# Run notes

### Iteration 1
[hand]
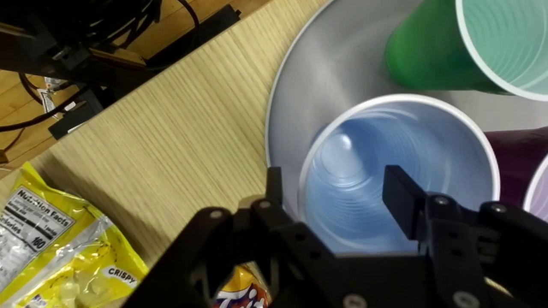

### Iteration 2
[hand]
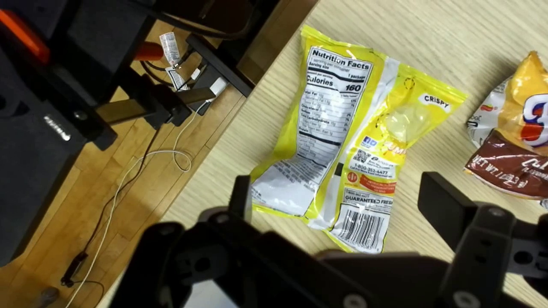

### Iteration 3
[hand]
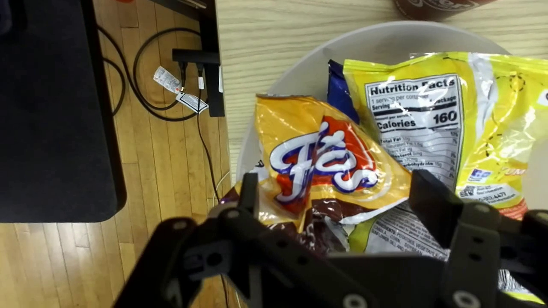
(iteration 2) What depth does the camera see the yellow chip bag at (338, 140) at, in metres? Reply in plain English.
Looking through the camera, the yellow chip bag at (338, 140) is about 0.232 m away.
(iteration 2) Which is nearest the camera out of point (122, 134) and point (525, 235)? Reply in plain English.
Of point (122, 134) and point (525, 235), nearest the camera position is point (525, 235).
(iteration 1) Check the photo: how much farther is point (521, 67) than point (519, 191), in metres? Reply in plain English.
Relative to point (519, 191), point (521, 67) is further back by 0.037 m.
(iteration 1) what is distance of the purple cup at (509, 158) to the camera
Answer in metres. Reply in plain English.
The distance between the lens and the purple cup at (509, 158) is 0.169 m.
